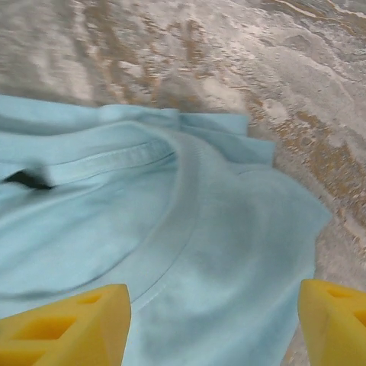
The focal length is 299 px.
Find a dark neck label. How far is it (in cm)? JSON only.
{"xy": [27, 179], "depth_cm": 16.3}
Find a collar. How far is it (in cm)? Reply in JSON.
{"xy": [149, 156], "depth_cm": 16.1}
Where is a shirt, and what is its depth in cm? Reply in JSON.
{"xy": [217, 252], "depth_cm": 15.0}
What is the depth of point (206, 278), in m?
0.148
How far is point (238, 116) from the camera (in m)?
0.177
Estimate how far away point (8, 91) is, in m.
0.186
